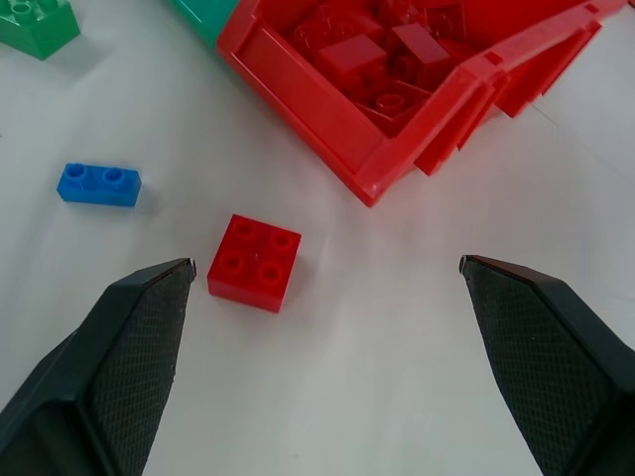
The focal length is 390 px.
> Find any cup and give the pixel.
I can't see the cup here.
> Locate a red block with one point.
254,263
> What's the z-distance of the point at 538,34 from the camera (mm)?
186 millimeters, roughly.
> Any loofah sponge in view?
no
> Estimate, in the real 3D scene, the distance from the point at 505,68 to the point at 498,328. Answer in mm.
Approximately 130 millimeters.
